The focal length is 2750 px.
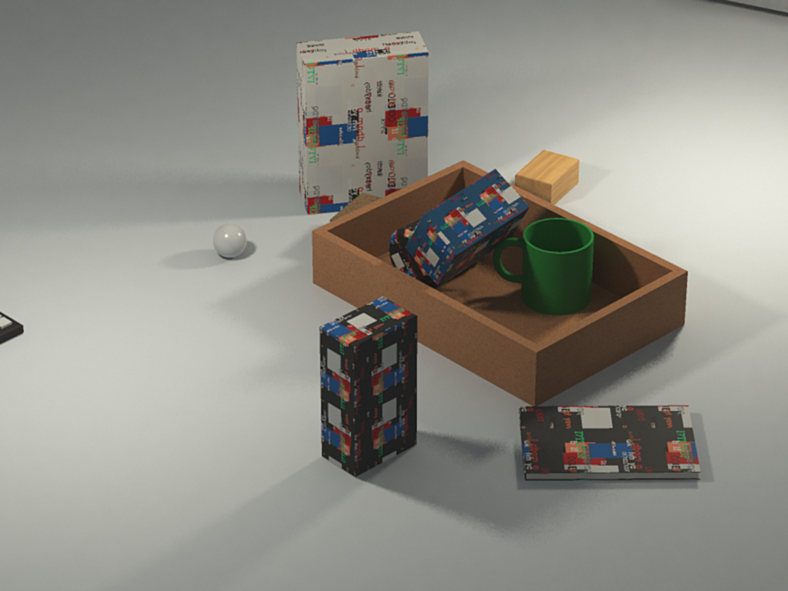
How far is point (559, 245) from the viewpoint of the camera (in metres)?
3.368

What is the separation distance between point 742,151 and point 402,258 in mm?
574

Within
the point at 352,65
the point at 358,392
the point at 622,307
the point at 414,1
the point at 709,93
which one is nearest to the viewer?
the point at 358,392

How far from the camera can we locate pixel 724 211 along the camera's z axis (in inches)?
139.62

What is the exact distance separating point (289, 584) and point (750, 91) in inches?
50.19

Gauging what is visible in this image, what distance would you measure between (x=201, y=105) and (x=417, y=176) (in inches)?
16.01

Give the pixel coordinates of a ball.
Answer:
(229, 240)

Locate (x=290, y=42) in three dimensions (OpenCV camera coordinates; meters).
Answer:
(-0.149, -0.365, 3.964)

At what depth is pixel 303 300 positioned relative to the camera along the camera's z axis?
3359 millimetres

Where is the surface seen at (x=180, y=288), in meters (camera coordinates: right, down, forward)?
(-0.263, -0.009, 3.384)

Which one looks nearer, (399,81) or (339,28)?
(399,81)

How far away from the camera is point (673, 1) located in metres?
4.082

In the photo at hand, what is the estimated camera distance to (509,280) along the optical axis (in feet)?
11.006

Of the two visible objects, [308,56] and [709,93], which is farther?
[709,93]

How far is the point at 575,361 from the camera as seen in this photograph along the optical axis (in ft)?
10.438

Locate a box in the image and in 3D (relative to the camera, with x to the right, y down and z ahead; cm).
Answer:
(368,385), at (-2.7, 9.8, 299.4)

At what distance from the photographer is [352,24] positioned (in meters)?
4.016

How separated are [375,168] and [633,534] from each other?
0.763m

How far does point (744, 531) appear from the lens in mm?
2955
